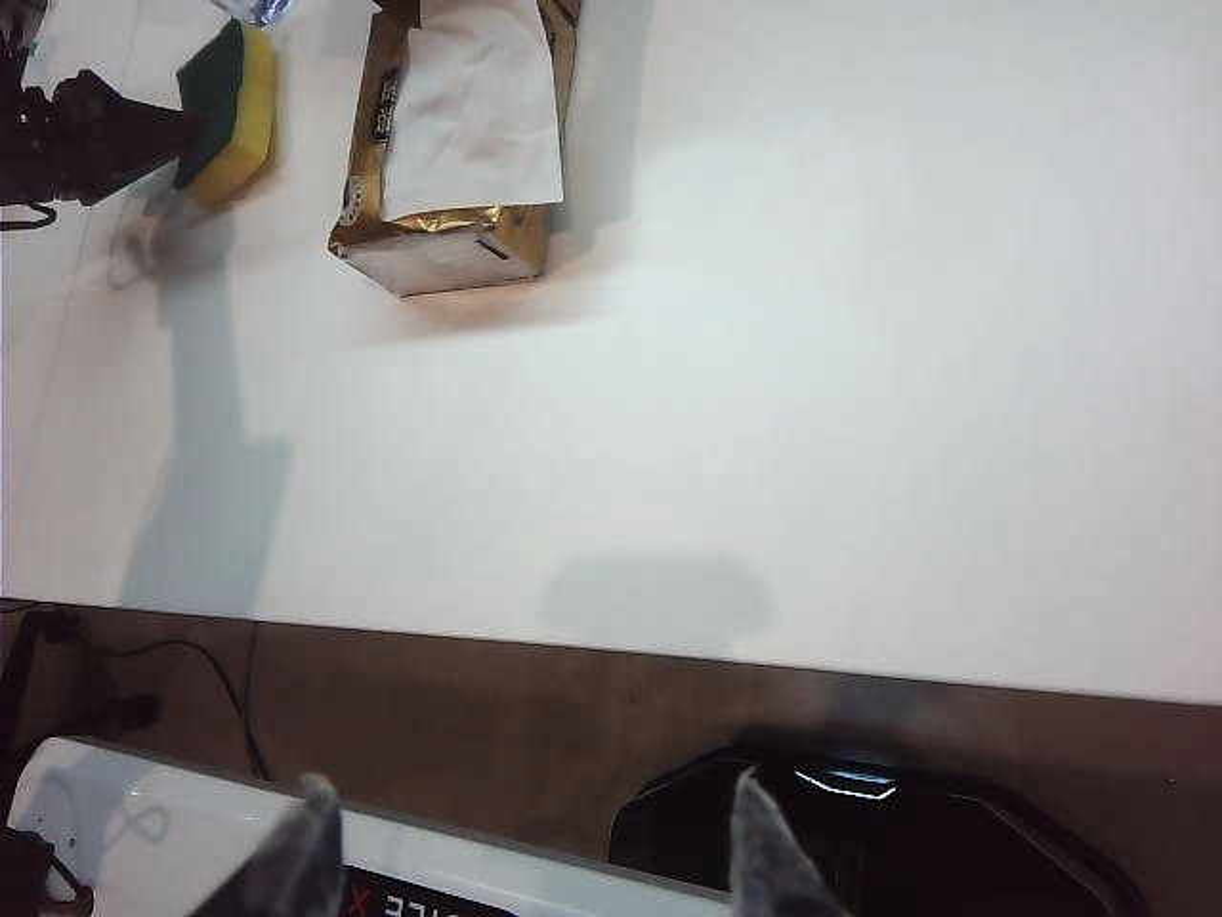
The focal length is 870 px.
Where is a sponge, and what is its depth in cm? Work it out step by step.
Position in the image: (228, 85)
Endpoints: (184, 112), (276, 115)
Apparent size = sqrt((276 - 184)**2 + (115 - 112)**2) = 92 px
True size ~ 6.2 cm
Depth = focal length * true size / apparent size = 870 * 6.2 / 92 = 58.6 cm
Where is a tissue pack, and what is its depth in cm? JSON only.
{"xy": [447, 153], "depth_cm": 39.9}
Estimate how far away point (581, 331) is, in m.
0.410
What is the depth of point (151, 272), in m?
0.617
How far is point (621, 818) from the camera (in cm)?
103.1
